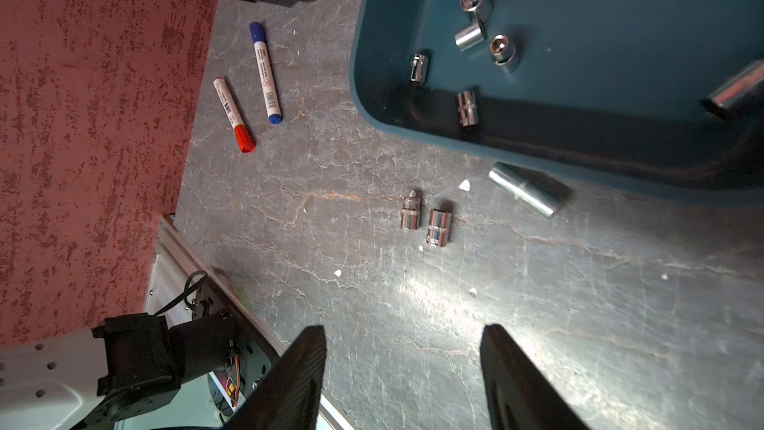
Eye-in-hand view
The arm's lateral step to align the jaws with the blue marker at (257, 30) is 19cm left.
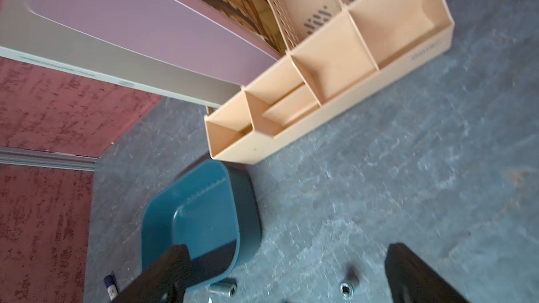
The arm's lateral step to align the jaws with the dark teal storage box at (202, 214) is 16cm left.
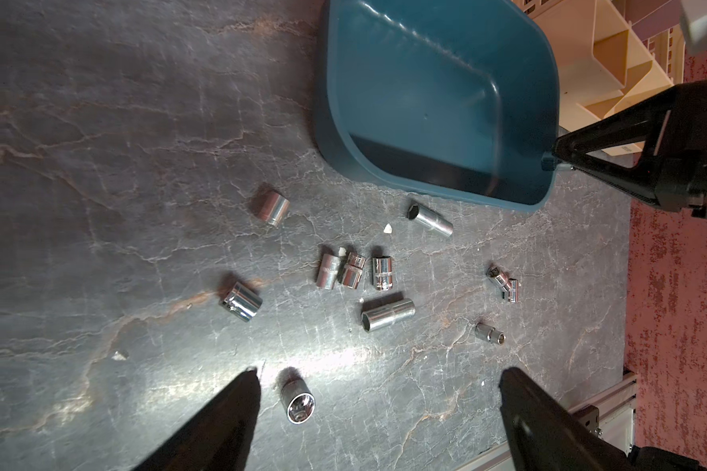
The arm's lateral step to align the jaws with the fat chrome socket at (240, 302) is 9cm left.
